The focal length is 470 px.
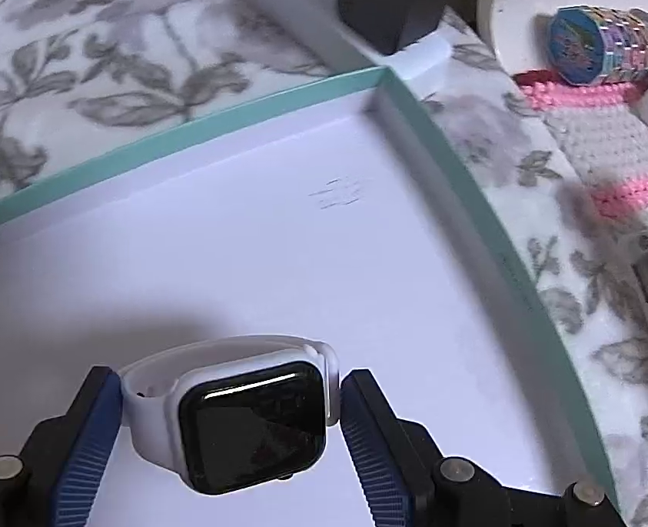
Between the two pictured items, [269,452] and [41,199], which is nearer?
[269,452]

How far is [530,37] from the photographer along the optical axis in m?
0.28

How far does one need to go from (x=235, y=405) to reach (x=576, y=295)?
18.5 cm

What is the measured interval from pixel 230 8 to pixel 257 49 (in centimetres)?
4.2

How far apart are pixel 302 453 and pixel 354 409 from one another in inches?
0.69

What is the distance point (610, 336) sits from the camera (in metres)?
0.21

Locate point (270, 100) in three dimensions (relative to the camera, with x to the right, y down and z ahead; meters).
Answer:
(-0.021, -0.071, 0.197)

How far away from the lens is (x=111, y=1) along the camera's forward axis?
9.90 inches

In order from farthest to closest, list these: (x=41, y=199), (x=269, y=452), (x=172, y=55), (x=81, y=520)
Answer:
1. (x=172, y=55)
2. (x=41, y=199)
3. (x=269, y=452)
4. (x=81, y=520)

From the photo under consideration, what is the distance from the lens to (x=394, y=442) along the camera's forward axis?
8.9 centimetres

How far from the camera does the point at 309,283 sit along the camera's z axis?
0.20 m

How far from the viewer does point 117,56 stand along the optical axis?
233 mm

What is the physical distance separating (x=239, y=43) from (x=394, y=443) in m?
0.23

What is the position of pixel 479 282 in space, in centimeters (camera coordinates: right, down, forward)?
(7.0, 0.9, 20.4)

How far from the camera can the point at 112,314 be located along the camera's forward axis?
182 mm

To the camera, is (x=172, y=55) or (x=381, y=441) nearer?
(x=381, y=441)

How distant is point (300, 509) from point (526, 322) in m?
0.12

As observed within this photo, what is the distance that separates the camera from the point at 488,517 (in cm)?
6.9

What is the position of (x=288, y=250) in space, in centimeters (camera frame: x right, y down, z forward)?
(-1.5, -0.6, 20.1)

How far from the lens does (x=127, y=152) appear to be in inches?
7.19

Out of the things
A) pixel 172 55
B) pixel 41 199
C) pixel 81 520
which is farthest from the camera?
pixel 172 55

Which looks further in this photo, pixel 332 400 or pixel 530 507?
pixel 332 400

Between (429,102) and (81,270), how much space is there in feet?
0.64
